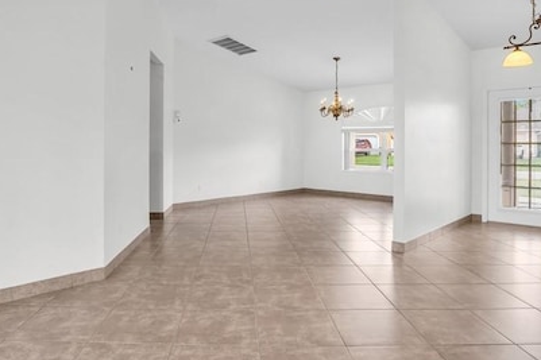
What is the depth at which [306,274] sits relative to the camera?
3579 mm

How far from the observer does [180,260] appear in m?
3.85

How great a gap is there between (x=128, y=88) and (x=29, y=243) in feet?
5.91

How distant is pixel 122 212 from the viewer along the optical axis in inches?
145

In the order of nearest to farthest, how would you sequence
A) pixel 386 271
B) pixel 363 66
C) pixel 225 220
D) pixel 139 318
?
pixel 139 318
pixel 386 271
pixel 225 220
pixel 363 66

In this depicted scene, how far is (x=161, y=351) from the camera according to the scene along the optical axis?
2.15 meters

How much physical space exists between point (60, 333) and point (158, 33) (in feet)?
13.9

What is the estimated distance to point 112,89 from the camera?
10.6ft

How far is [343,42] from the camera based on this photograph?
6.28 m

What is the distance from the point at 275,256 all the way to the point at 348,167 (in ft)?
19.7

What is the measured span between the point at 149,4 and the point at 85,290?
346cm

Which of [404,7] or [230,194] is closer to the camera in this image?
[404,7]

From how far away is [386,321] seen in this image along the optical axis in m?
2.69

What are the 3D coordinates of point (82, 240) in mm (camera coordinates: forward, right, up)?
(3034, -1605, -510)

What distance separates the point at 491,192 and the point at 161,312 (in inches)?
230

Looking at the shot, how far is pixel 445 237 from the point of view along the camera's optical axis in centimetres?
531

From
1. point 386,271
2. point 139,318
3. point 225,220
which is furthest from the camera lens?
point 225,220

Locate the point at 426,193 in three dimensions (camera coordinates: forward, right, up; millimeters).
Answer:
(4887, 1924, -140)

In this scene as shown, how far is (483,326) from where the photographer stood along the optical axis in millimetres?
2692

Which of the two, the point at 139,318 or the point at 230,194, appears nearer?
the point at 139,318

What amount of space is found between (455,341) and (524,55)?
360cm

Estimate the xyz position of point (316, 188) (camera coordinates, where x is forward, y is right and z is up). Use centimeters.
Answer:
(1012, 117, -17)

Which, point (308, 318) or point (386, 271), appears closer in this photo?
point (308, 318)
